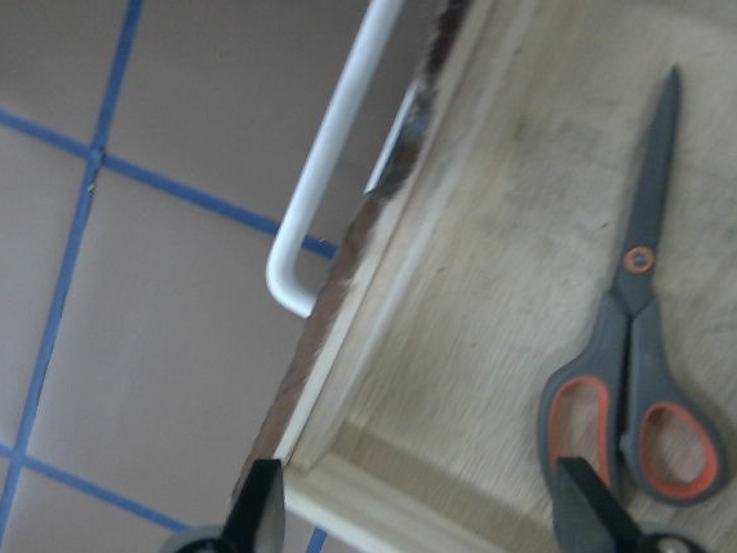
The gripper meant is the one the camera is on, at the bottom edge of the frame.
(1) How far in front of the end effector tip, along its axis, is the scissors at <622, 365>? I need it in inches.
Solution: 3.7 in
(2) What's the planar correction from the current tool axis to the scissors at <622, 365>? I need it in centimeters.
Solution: right by 9.4 cm; up by 2.5 cm
